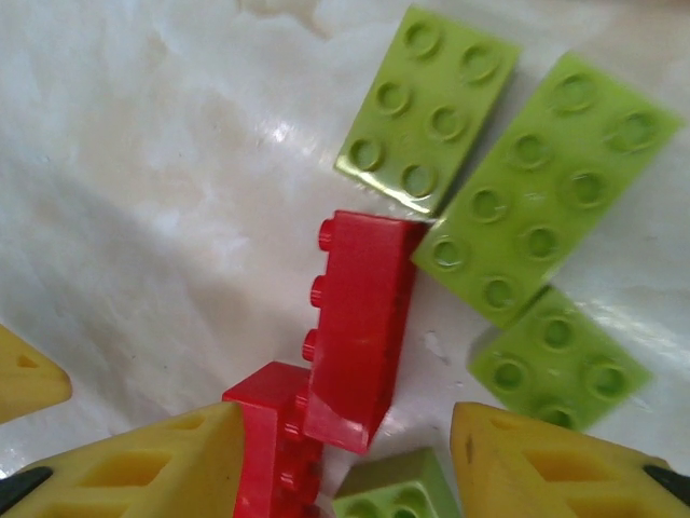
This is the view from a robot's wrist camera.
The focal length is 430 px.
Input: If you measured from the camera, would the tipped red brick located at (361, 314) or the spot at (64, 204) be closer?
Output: the tipped red brick located at (361, 314)
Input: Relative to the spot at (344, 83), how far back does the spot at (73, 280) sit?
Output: ~4.5 cm
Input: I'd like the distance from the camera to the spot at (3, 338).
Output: ~14.3 cm
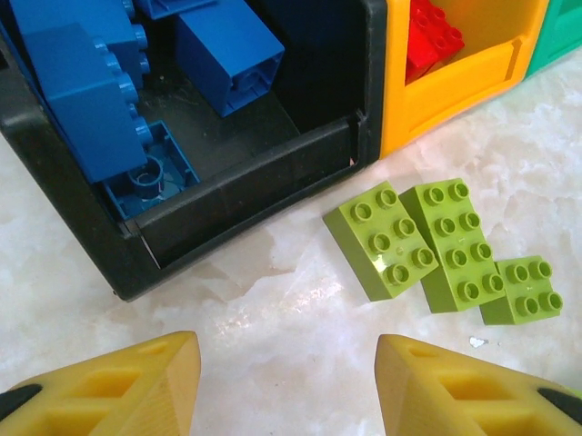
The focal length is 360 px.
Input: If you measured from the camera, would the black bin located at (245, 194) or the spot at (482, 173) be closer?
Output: the black bin located at (245, 194)
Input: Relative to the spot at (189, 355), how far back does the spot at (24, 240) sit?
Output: ~5.4 cm
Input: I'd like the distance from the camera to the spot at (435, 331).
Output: ~18.0 cm
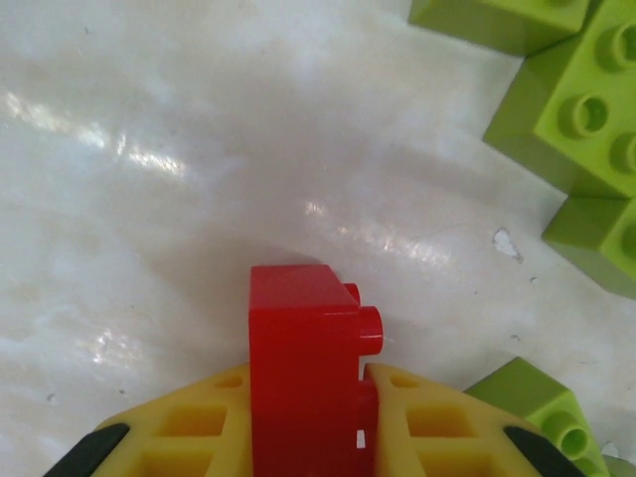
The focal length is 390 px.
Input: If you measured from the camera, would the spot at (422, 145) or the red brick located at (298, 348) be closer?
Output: the red brick located at (298, 348)
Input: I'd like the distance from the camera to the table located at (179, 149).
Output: ~9.0 cm
